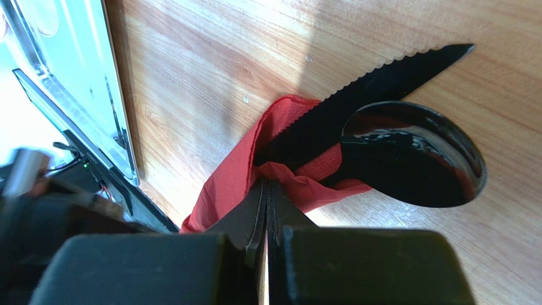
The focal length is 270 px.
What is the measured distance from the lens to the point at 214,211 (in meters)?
0.173

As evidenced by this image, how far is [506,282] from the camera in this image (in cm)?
9.6

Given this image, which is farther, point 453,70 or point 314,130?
point 314,130

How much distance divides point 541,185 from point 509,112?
0.023 m

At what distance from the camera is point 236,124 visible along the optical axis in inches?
6.05

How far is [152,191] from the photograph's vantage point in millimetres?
341

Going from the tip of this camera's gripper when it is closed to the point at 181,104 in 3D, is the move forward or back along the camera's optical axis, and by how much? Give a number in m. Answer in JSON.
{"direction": "forward", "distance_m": 0.034}

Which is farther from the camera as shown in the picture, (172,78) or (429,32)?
(172,78)

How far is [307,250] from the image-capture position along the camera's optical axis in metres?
0.032

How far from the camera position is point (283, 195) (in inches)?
4.42

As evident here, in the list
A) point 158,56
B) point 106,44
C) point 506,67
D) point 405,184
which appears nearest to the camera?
point 506,67

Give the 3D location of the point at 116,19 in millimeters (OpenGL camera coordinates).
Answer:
(-102, 89, -182)

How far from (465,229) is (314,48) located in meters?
0.084

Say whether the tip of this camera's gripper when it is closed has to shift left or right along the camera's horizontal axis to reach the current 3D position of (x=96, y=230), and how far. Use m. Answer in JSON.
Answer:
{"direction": "left", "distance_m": 0.069}

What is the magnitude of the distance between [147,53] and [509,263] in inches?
8.26

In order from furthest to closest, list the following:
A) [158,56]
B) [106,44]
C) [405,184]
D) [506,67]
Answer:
[106,44]
[158,56]
[405,184]
[506,67]

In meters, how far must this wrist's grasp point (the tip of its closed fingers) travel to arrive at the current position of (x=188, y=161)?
0.099

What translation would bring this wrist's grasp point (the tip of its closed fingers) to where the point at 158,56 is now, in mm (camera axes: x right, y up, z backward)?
(-68, 77, -21)

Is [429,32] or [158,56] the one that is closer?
[429,32]

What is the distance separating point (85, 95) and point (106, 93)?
75mm

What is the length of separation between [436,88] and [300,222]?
0.057 m

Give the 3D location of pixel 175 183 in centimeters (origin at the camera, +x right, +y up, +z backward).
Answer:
(-9.2, -3.2, -27.2)

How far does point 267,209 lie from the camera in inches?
3.87

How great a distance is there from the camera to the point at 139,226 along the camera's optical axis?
0.139 metres

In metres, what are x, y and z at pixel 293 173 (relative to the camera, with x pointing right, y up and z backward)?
(0.013, -0.011, -0.134)

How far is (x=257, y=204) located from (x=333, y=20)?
0.069 metres

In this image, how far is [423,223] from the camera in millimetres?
106
